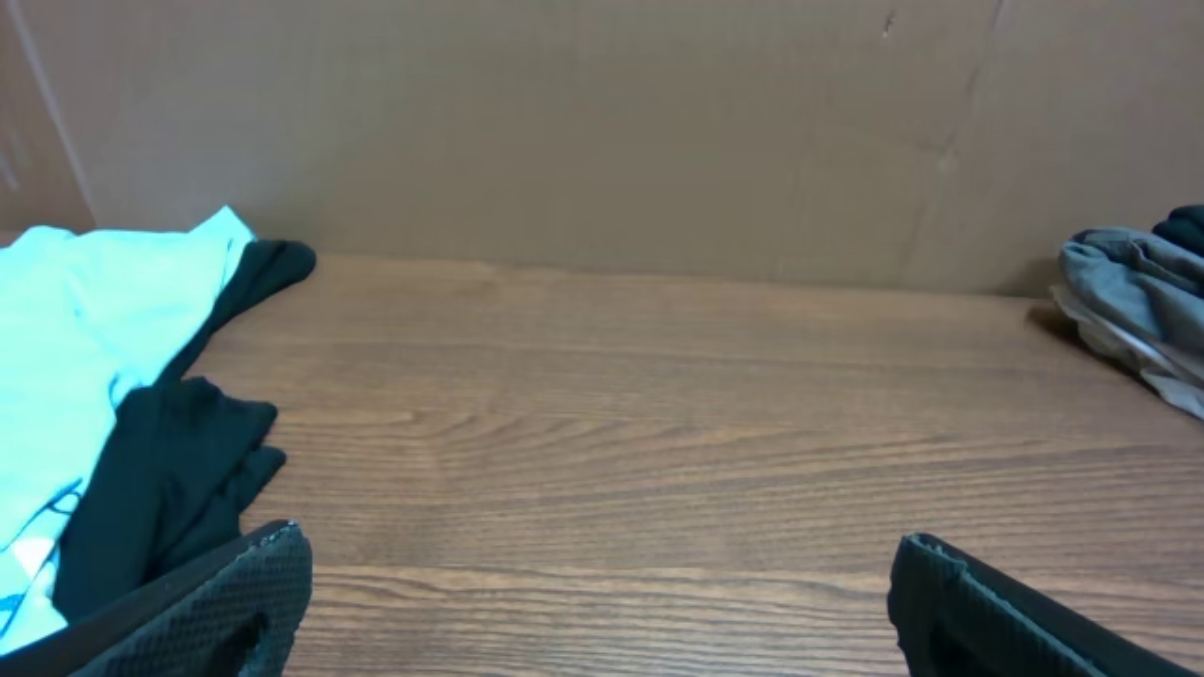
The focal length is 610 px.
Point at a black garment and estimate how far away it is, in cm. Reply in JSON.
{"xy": [185, 467], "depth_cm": 30.3}
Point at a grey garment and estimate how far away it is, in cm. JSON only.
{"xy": [1131, 298], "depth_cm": 52.2}
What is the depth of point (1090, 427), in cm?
45.6
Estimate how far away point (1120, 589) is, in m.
0.322
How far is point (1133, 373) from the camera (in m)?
0.537
